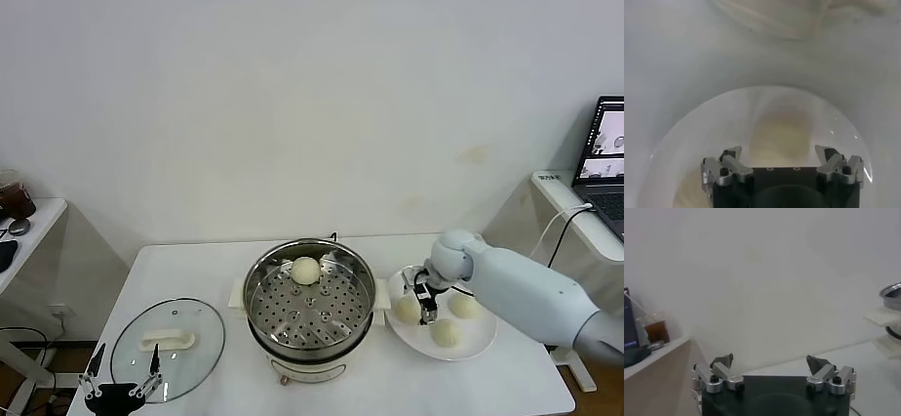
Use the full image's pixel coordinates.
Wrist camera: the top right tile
the spot at pixel [843, 8] distance to camera (cm):
27
the pale baozi at [780, 132] distance to camera (cm):
25
the spot at pixel [770, 164] distance to camera (cm):
25
